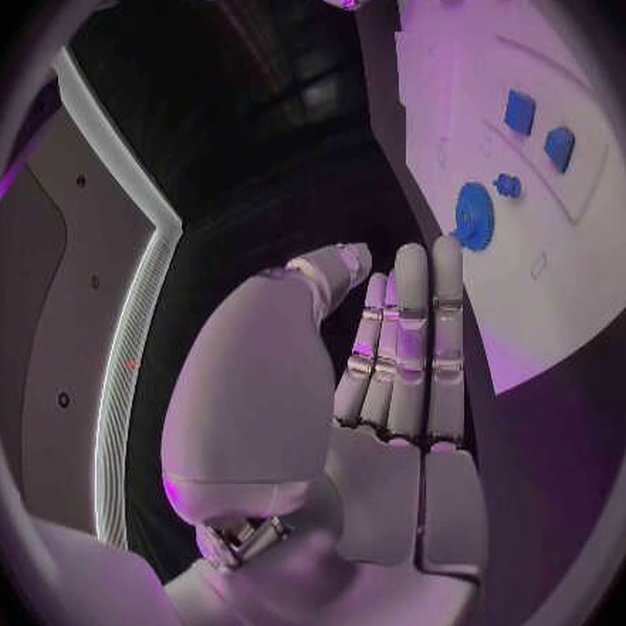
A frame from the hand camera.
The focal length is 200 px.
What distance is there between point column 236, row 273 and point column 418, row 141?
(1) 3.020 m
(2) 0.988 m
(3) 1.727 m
(2)
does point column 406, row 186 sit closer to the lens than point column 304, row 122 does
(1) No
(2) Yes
(2)
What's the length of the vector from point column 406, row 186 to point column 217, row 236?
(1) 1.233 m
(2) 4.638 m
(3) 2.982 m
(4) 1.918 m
(1)
